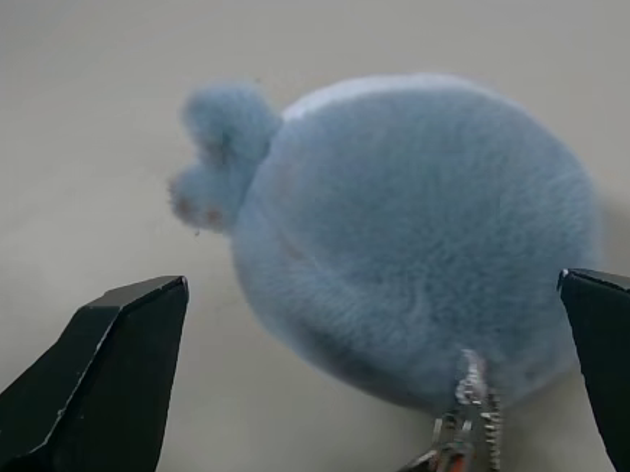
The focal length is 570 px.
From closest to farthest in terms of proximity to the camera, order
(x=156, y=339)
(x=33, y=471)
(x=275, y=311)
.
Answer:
1. (x=33, y=471)
2. (x=156, y=339)
3. (x=275, y=311)

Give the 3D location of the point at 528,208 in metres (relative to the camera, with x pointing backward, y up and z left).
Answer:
(-0.108, 0.005, -0.040)

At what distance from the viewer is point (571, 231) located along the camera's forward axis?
0.357 feet

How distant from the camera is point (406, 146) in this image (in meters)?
0.104

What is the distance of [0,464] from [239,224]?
0.074 m

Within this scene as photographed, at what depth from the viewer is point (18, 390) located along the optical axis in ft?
0.210

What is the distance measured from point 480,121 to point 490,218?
0.018 meters

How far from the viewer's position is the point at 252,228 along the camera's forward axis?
0.389ft

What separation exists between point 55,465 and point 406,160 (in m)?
0.073

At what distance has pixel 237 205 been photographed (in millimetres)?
130

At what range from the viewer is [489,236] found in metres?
0.107

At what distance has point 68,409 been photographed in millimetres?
62

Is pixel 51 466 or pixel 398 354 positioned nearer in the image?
pixel 51 466

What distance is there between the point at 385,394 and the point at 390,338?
13 mm

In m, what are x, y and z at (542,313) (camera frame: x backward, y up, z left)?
(-0.109, -0.015, -0.044)

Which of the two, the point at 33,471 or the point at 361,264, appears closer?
the point at 33,471

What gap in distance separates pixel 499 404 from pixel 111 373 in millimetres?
77

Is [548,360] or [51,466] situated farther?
[548,360]

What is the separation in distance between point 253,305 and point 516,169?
0.195 feet

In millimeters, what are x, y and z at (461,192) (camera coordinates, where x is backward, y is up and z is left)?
(-105, 8, -27)

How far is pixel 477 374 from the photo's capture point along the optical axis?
0.105 meters

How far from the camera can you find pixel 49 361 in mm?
68

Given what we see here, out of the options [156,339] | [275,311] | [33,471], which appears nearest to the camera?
[33,471]
